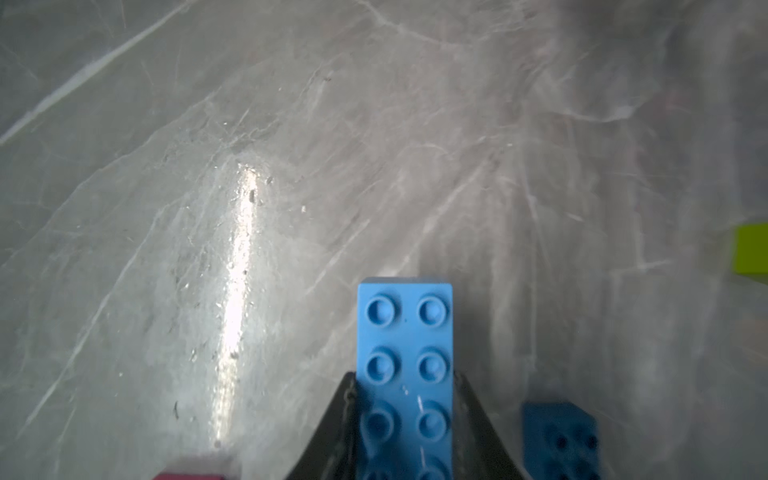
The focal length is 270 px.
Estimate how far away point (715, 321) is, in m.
0.174
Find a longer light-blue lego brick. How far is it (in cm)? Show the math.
Position in the image: (403, 309)
Endpoints: (357, 379), (452, 379)
Apparent size = 452 − 357 = 95 px
Physical size ≈ 3.0 cm
Distance from the camera = focal length × physical size ÷ apparent size = 270 × 3.0 ÷ 95 = 8.5 cm
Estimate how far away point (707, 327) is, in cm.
17.3
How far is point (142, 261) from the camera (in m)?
0.144
